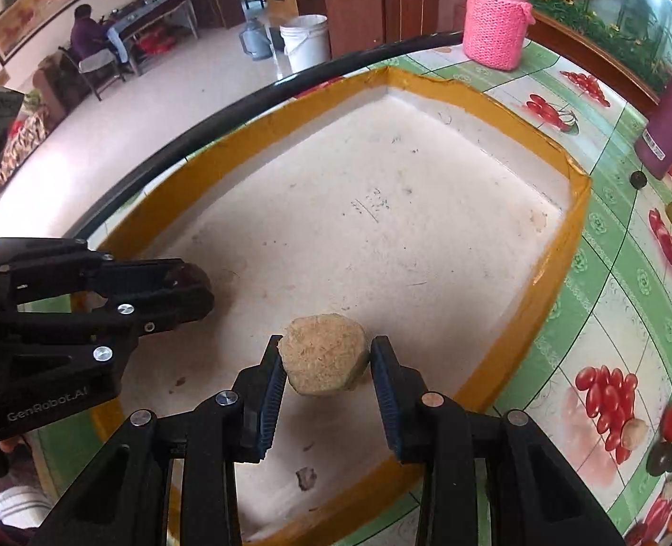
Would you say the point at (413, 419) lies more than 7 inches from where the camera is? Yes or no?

no

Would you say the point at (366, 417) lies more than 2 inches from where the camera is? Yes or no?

yes

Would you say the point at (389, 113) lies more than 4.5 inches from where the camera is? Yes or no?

yes

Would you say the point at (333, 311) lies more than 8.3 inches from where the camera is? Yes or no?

no

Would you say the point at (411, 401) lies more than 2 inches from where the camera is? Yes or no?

yes

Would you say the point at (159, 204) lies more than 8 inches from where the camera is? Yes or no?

no

